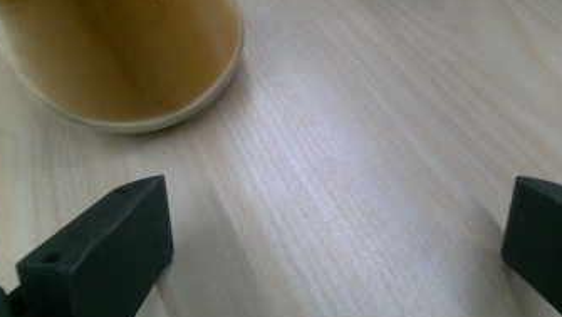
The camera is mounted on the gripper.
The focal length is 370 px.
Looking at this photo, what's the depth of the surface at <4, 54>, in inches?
7.1
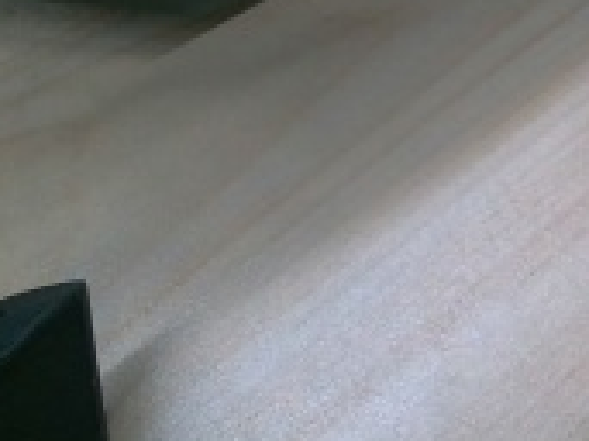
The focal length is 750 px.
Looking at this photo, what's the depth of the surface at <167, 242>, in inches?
5.8
